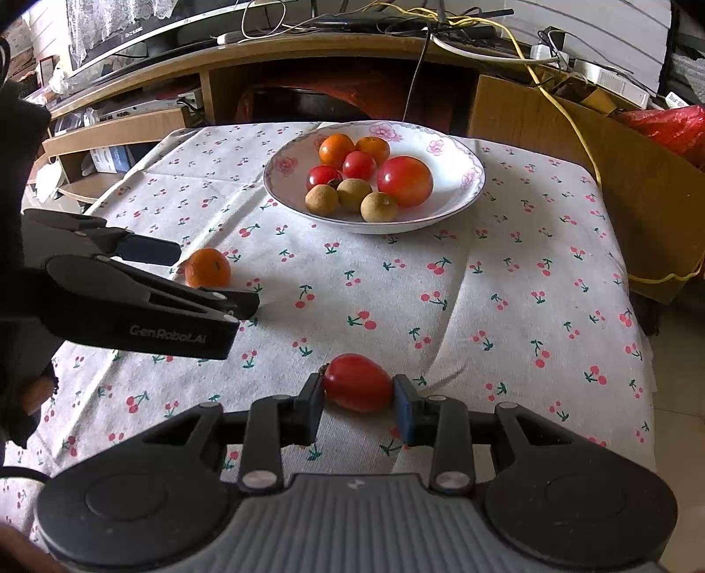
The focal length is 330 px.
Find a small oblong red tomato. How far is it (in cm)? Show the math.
Pixel: (358, 382)
Edges: (350, 411), (368, 358)
Span in the image = √((368 - 350)² + (411 - 358)²) = 56 px
Real span ≈ 2.5 cm
Distance from the camera = focal length · real span / span in the image = 330 · 2.5 / 56 = 14.7 cm
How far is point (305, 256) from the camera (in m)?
0.23
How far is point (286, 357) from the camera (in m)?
0.18
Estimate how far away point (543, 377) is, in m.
0.17
